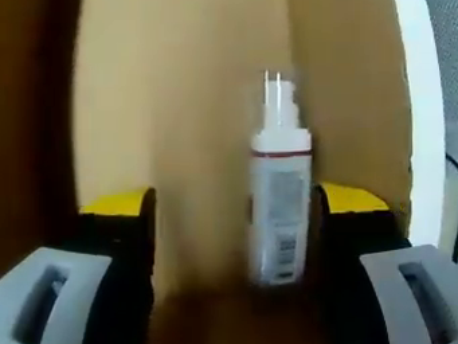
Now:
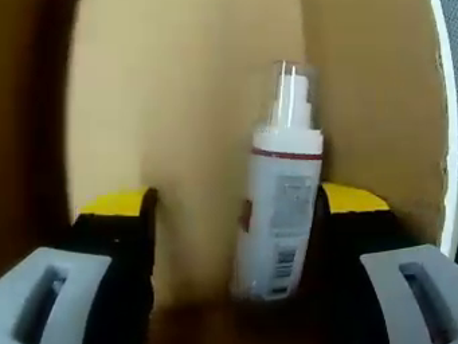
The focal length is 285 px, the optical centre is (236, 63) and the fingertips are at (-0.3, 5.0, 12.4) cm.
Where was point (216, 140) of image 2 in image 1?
[214, 140]
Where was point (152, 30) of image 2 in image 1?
[150, 36]
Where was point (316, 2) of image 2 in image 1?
[300, 7]
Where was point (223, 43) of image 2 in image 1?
[216, 47]
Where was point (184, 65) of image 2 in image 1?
[181, 69]
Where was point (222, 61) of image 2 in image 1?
[215, 65]
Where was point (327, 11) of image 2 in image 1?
[310, 16]
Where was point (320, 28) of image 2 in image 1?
[304, 33]
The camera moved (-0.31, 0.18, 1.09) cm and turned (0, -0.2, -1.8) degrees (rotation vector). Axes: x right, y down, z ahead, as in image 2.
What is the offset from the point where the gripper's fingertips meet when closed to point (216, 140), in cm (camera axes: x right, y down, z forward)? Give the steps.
Match in image 1: (214, 140)
Lens distortion: small
Without the rotation = (214, 140) rotated by (0, 0.2, 1.8) degrees = (213, 139)
Shift in x = 213 − 216 = -3 px, too small to triangulate
Depth ≈ 13.2 cm
Right of the camera = (x − centre x) × depth / focal length = (216 − 236) × 13.2 / 285 = -0.9 cm
Down from the camera = (y − centre y) × depth / focal length = (140 − 63) × 13.2 / 285 = 3.6 cm
Offset = (right, down, depth) − fingertips = (-0.9, 3.6, 13.2) − (-0.3, 5.0, 12.4) = (-0.6, -1.4, 0.8) cm
Between the fingers? maybe
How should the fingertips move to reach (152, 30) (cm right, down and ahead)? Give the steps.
Match in image 1: (150, 36)
Lens distortion: small
Without the rotation = (150, 36) rotated by (0, 0.2, 1.8) degrees = (152, 33)
Shift in y = 33 − 30 = 3 px, too small to triangulate
Depth ≈ 13.7 cm
Right of the camera ≈ -4.2 cm
Down from the camera ≈ -1.6 cm
Offset = (right, down, depth) − fingertips = (-4.2, -1.6, 13.7) − (-0.3, 5.0, 12.4) = (-3.9, -6.6, 1.3) cm
Between the fingers? no
